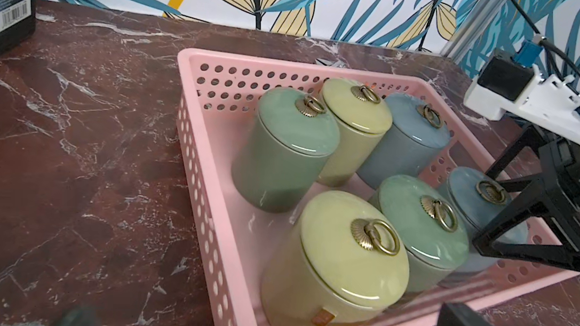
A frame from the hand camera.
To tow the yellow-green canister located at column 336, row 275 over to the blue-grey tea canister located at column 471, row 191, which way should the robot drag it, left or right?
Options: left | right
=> right
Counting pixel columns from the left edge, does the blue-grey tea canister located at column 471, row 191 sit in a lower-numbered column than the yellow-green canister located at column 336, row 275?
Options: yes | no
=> no
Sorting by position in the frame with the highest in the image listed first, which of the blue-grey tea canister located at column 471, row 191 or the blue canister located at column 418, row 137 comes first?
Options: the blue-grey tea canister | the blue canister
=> the blue canister
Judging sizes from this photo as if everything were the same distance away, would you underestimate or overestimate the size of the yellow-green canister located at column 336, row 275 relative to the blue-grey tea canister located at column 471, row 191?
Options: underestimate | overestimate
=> overestimate
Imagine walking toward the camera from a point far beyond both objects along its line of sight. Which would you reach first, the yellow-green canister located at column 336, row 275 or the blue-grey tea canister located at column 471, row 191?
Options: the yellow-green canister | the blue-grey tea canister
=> the blue-grey tea canister
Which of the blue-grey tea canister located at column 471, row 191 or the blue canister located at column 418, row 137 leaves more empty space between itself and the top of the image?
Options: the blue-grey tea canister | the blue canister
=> the blue-grey tea canister
